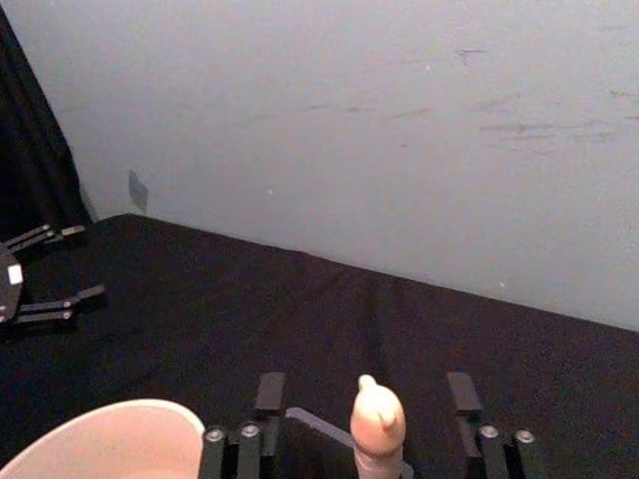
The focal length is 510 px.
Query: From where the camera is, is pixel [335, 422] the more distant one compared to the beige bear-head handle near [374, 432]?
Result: yes
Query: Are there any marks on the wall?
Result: Yes, it has dark scuffs and scratches, mostly toward the upper right.
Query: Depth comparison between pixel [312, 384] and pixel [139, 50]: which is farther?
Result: pixel [139, 50]
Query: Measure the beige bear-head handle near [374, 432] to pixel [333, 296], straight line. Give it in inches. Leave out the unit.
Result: 14.6
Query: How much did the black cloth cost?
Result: The photo doesn't show what the black cloth cost, so I can't tell.
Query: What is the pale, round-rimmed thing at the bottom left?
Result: A bowl or similar open container
